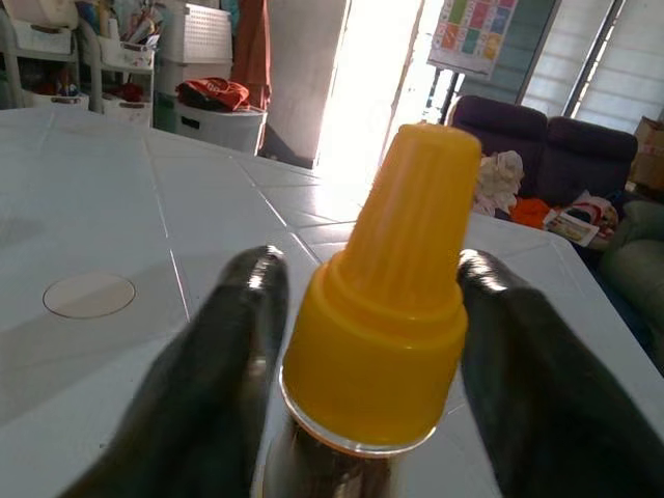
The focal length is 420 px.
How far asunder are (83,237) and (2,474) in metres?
0.192

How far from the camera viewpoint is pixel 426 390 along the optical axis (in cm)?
6.8

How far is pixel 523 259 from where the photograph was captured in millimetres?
454

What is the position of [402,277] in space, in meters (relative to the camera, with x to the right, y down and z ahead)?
(0.010, 0.005, 0.065)

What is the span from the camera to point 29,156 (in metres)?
0.429

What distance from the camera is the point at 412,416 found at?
6.9 cm

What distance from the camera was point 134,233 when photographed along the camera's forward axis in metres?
0.325

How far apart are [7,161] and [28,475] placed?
0.367 m

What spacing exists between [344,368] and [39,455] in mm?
154

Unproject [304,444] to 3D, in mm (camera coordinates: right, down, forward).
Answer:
(-6, 38, 79)

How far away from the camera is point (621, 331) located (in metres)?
0.349

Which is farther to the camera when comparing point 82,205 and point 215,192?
point 215,192

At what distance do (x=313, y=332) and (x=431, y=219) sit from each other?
26mm

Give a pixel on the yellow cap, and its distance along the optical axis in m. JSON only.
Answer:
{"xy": [389, 301], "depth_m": 0.065}

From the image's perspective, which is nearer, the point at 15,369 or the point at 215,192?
the point at 15,369

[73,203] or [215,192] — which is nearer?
[73,203]

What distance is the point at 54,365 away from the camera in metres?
0.196

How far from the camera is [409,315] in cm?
6.4
